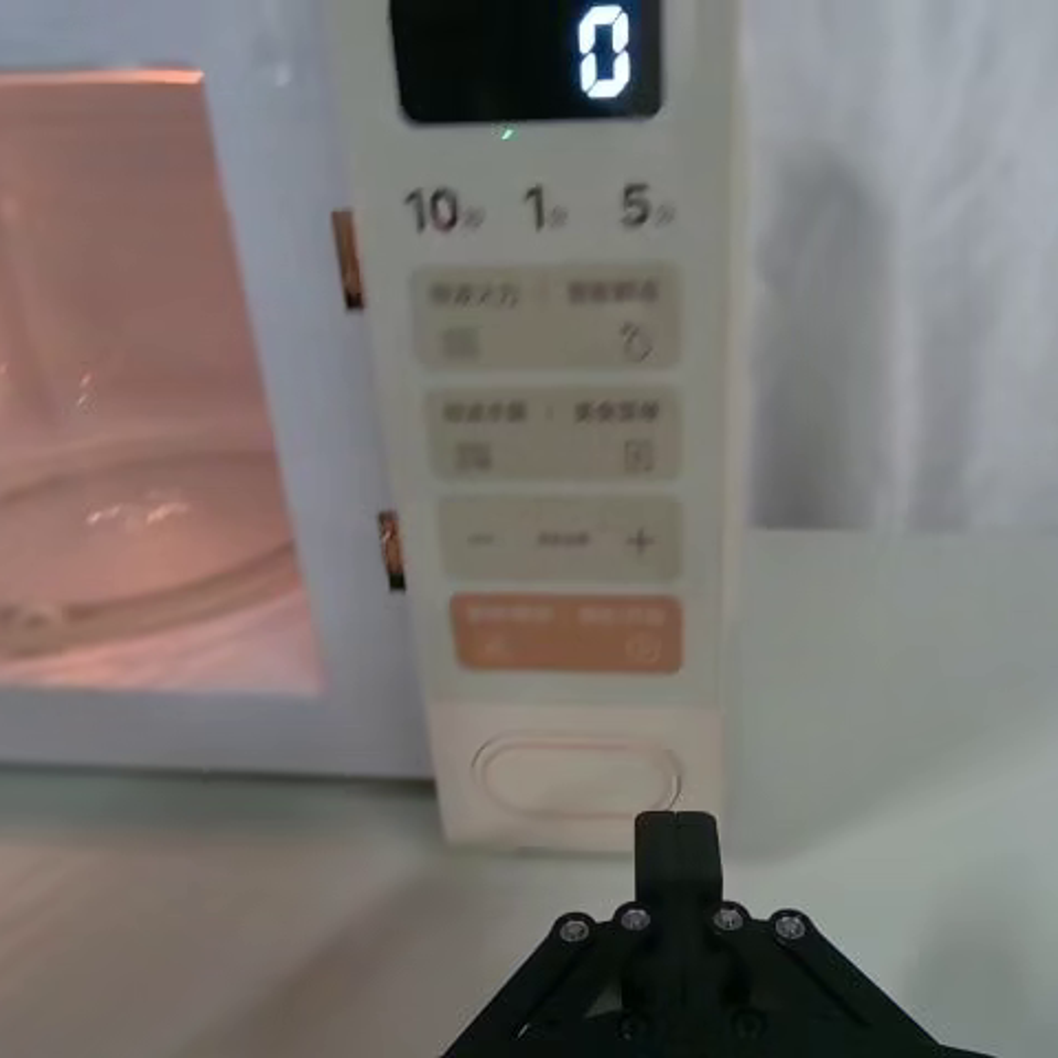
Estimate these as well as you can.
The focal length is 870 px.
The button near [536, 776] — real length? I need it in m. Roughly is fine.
About 0.06 meters, I think.
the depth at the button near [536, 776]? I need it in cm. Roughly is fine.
I'd estimate 24 centimeters.
